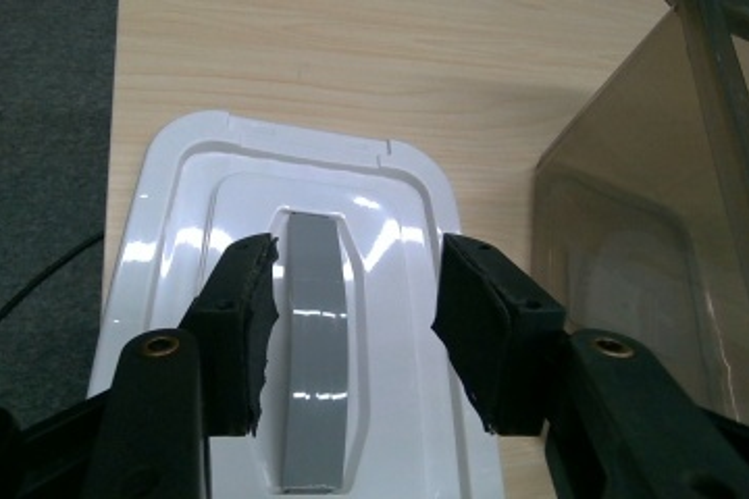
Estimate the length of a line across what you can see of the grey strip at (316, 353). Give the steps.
Real span ~ 2.3 cm
Opposite edges: (292, 353), (346, 354)
Span in pixels = sqrt((346 - 292)**2 + (354 - 353)**2) = 54 px
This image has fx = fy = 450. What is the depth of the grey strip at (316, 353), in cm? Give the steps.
Distance from the camera = focal length * real span / span in pixels = 450 * 2.3 / 54 = 19.2 cm
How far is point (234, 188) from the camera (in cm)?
23.3
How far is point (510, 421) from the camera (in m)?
0.079
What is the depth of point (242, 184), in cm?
23.6
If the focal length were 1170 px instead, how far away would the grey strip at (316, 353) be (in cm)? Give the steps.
Distance from the camera = focal length * real span / span in pixels = 1170 * 2.3 / 54 = 49.8 cm
